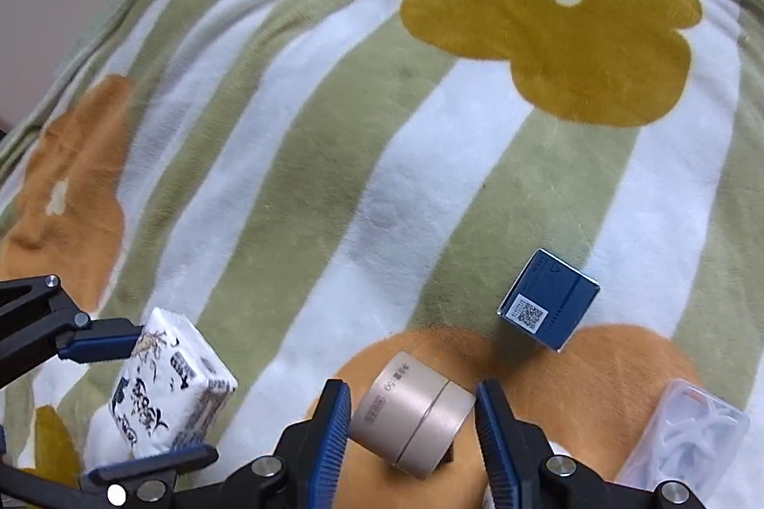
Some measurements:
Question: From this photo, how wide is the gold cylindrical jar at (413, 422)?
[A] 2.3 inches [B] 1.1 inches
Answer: [B] 1.1 inches

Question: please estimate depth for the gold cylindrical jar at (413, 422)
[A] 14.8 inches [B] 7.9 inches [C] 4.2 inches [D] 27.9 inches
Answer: [C] 4.2 inches

